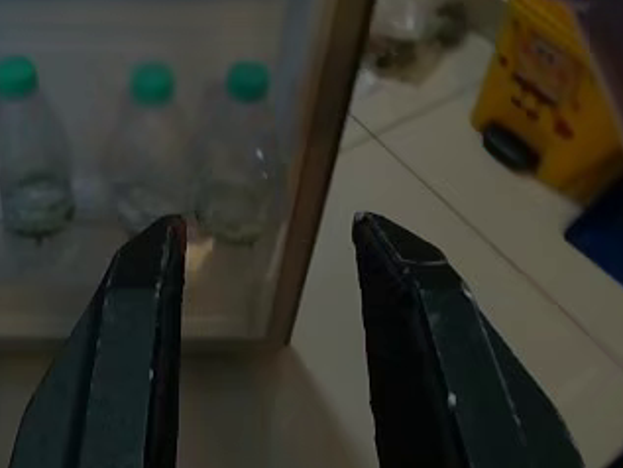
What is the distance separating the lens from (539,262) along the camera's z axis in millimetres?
1038

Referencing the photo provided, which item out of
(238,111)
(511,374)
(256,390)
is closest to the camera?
(511,374)

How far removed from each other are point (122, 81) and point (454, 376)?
1.668 feet

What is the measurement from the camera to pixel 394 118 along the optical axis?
3.742ft

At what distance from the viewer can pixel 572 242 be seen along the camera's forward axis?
1.063 metres

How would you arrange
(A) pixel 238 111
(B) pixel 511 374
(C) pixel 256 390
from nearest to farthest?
(B) pixel 511 374
(A) pixel 238 111
(C) pixel 256 390

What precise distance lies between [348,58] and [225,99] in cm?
10.0

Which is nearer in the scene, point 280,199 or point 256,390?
point 280,199

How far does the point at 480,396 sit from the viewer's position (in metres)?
0.076

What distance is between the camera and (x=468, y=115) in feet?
3.828

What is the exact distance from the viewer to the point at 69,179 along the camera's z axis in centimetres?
55.7

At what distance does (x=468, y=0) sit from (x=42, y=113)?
36.15 inches

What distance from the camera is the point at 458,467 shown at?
0.072 m

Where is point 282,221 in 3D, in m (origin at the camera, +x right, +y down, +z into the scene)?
(-0.026, -0.011, 0.668)

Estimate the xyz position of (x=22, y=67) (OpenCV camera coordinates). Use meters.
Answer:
(-0.175, -0.100, 0.456)

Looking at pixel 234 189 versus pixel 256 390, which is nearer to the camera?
pixel 234 189

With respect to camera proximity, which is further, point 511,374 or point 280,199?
point 280,199

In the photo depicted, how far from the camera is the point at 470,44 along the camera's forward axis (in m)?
1.251

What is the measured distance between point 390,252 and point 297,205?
1.849ft

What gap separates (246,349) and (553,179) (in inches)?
19.46

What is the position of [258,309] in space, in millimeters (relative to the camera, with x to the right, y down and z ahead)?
(-56, 76, 819)

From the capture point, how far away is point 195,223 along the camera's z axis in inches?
23.15
